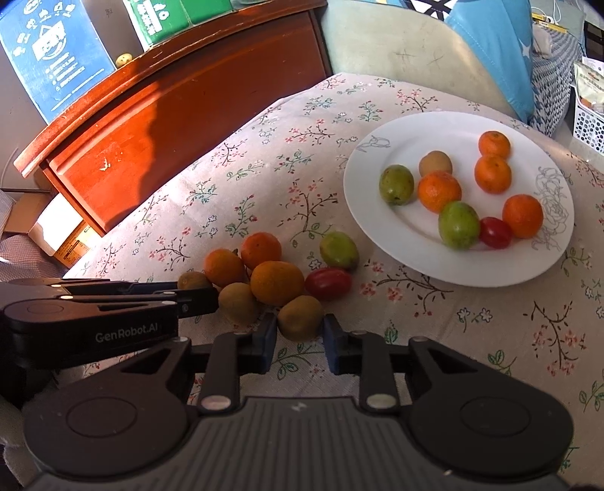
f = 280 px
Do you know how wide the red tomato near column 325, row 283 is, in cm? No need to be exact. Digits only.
3
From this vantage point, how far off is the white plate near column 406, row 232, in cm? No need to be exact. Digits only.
19
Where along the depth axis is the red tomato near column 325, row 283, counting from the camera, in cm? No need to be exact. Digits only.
17
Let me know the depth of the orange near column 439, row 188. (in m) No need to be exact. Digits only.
0.17
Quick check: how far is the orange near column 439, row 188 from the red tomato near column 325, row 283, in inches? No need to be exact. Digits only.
4
